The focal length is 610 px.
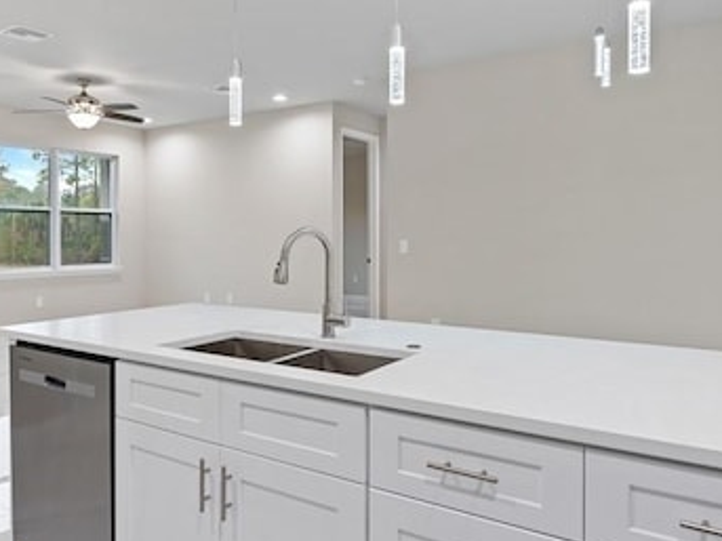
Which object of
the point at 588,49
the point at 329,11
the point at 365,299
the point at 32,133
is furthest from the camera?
the point at 365,299

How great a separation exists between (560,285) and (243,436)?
151 inches

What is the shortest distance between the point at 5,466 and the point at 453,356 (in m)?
2.65

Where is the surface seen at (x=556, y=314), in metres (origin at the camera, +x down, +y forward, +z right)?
(0.34, 4.98, 1.50)

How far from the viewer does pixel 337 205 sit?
689 cm

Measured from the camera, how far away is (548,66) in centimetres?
491

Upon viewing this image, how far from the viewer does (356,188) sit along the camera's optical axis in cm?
1032

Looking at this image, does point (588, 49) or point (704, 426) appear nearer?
point (704, 426)

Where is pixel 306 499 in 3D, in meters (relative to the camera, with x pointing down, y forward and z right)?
(0.56, 1.52, -0.14)

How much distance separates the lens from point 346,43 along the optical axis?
4.60 m

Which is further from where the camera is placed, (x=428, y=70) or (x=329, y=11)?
(x=428, y=70)

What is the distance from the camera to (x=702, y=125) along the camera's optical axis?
14.5 feet

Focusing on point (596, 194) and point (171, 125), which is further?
point (171, 125)

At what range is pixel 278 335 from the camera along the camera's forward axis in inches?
84.5

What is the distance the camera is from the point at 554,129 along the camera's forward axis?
4.91 m

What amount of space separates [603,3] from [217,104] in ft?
13.4

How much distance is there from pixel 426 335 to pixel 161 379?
91 cm

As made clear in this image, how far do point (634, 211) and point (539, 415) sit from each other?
384cm

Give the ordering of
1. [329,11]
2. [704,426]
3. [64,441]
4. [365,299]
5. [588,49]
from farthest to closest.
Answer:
[365,299] > [588,49] > [329,11] > [64,441] > [704,426]

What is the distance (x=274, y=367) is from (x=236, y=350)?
0.60 meters

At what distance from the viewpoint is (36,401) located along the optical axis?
2050mm

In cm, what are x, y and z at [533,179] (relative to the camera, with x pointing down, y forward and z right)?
(-73, 502, 135)

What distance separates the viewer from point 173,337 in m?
2.02
